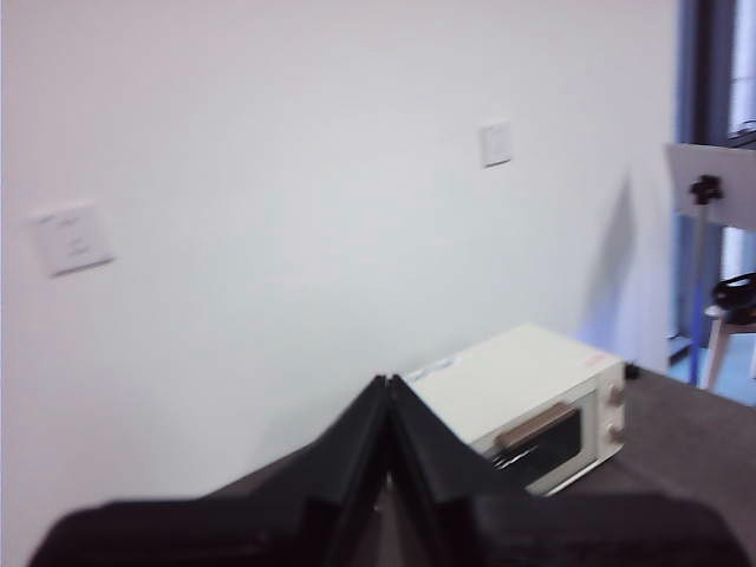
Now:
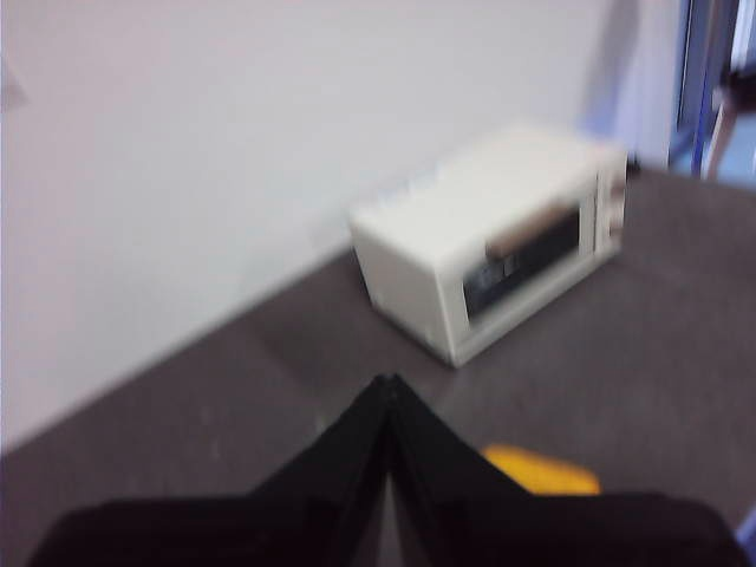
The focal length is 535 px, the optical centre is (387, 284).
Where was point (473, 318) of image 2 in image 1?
hidden
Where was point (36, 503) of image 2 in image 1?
out of view
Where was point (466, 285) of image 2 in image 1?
hidden
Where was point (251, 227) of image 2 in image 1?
[281, 395]
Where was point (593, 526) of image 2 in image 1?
on the gripper
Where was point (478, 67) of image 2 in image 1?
[494, 272]
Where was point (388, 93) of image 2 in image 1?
[414, 289]
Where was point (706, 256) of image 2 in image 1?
[702, 467]
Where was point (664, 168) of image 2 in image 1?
[661, 376]
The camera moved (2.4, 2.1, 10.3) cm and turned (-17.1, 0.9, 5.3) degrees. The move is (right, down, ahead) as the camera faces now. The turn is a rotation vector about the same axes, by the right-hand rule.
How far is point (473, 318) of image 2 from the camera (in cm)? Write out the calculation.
Same point in image 1: hidden, so can't triangulate
Estimated depth ≈ 71.7 cm
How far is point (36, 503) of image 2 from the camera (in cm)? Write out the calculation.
Same point in image 1: out of view, so can't triangulate
Estimated depth ≈ 73.8 cm
